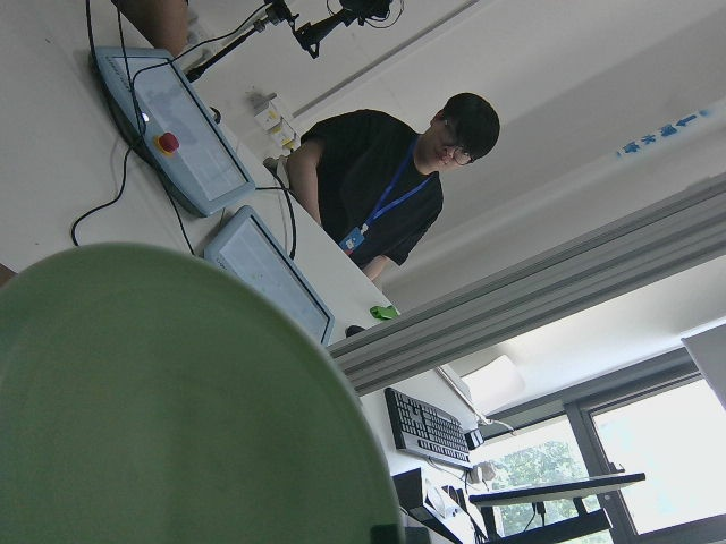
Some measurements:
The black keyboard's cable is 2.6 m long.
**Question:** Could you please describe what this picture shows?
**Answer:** A tilted view of a white-walled workspace shows a person in a black T-shirt with a blue lanyard beside a table holding grey-blue control panels and cables, with a large blurry green round object in the foreground and a keyboard near a window.

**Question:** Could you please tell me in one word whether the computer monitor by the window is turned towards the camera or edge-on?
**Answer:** Edge-on

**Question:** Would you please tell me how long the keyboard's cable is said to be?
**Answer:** The keyboard's cable is 2.6 m long.

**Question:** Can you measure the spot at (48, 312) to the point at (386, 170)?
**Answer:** approx. 1499 millimeters

